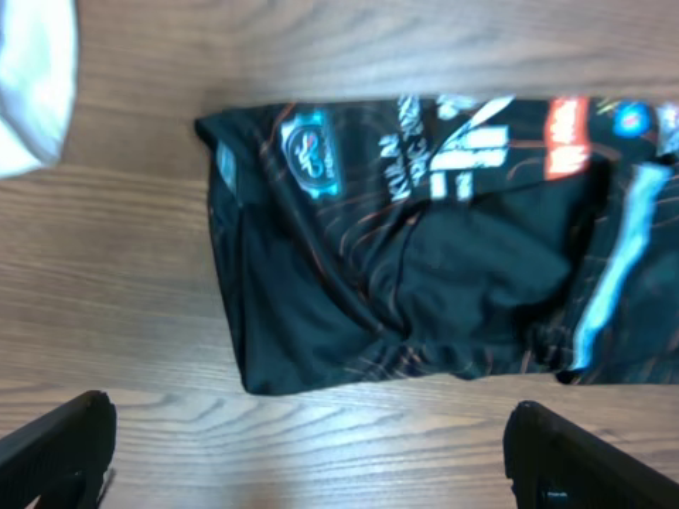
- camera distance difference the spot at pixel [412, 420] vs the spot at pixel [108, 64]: 3.4 inches
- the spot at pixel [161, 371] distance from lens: 13.1 inches
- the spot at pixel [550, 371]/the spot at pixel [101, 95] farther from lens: The spot at pixel [550, 371]
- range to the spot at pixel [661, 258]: 12.5 inches
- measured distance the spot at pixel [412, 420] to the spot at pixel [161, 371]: 7.8 inches
